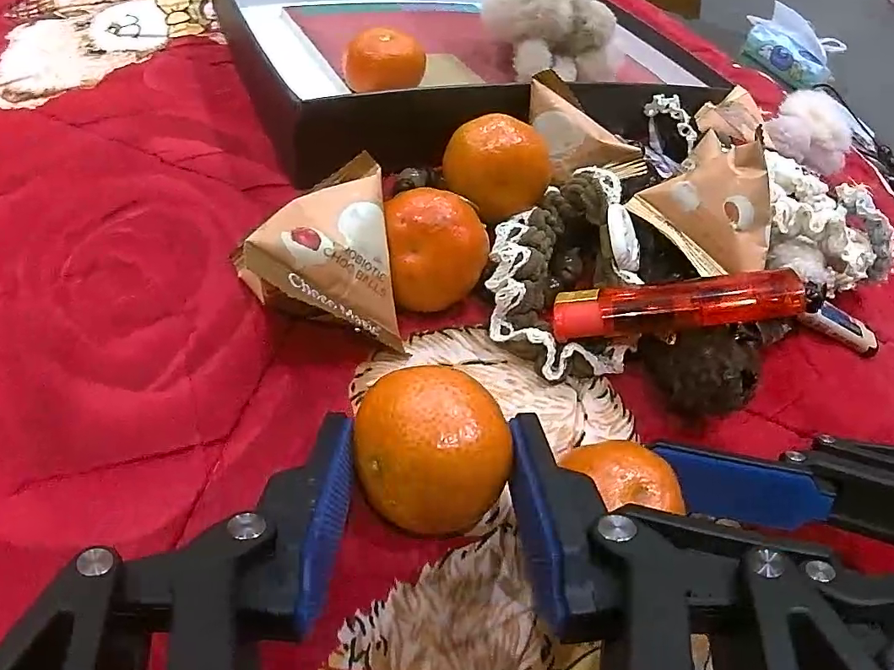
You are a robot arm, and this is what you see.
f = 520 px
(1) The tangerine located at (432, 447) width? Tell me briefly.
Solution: The tangerine located at (432, 447) is approximately 3.4 cm in width.
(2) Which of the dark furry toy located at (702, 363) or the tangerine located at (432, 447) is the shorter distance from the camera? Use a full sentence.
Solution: Of the dark furry toy located at (702, 363) and the tangerine located at (432, 447), the camera is closer to the tangerine.
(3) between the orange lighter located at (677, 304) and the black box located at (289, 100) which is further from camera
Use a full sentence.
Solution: For the orange lighter located at (677, 304) versus the black box located at (289, 100), the deeper object is the black box.
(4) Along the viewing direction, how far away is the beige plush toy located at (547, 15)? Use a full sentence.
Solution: In this image, the depth of the beige plush toy located at (547, 15) is roughly 25.3 cm.
